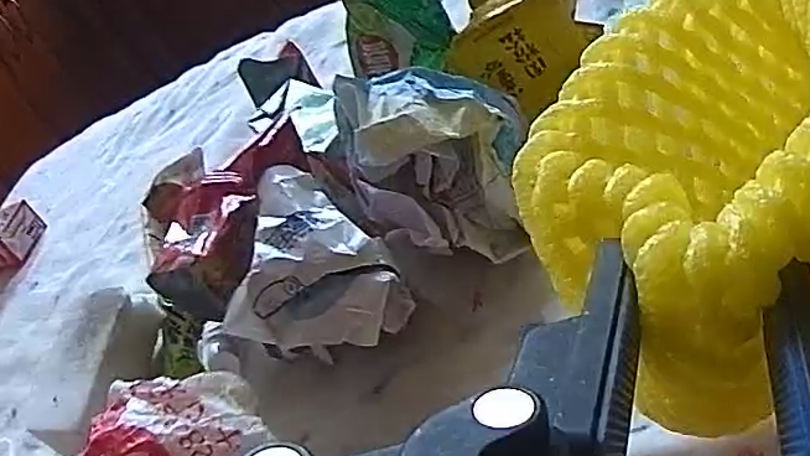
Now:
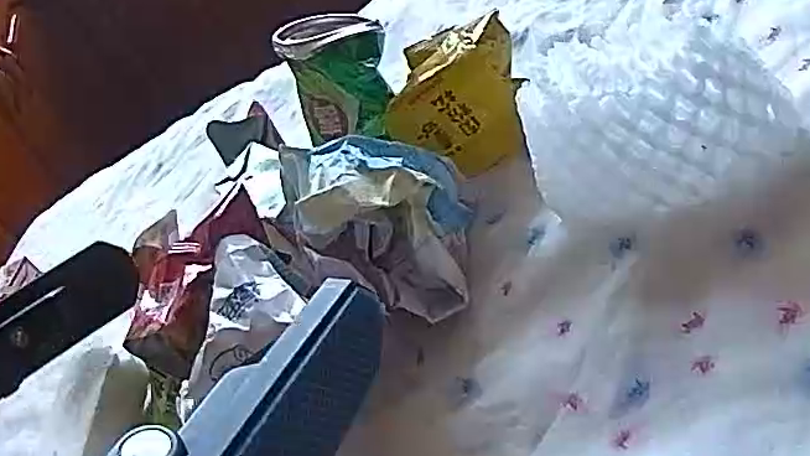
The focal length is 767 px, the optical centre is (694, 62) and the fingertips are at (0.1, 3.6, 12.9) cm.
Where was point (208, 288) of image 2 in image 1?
[252, 219]
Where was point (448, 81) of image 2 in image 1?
[518, 18]
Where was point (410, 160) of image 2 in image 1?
[479, 94]
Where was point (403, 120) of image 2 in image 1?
[466, 57]
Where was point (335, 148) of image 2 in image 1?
[397, 78]
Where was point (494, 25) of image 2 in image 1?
out of view
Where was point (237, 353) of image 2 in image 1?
[287, 286]
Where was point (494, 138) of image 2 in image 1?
[557, 81]
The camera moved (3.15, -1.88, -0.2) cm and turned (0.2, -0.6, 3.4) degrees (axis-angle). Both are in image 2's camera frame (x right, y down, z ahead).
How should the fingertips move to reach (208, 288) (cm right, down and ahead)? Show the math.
Match in image 1: (252, 219)
Lens distortion: too large to triangulate
Depth by eye ≈ 22.6 cm
Right of the camera ≈ -17.4 cm
Down from the camera ≈ 8.1 cm
Offset = (right, down, depth) - fingertips = (-17.4, 8.1, 22.6) - (0.1, 3.6, 12.9) = (-17.5, 4.5, 9.7) cm
Is that point where the fingertips would close? no
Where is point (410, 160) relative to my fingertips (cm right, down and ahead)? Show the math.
Match in image 1: (479, 94)
Lens distortion: too large to triangulate
Depth by eye ≈ 26.2 cm
Right of the camera ≈ -10.3 cm
Down from the camera ≈ 3.5 cm
Offset = (right, down, depth) - fingertips = (-10.3, 3.5, 26.2) - (0.1, 3.6, 12.9) = (-10.4, -0.1, 13.3) cm
Is that point where the fingertips would close? no
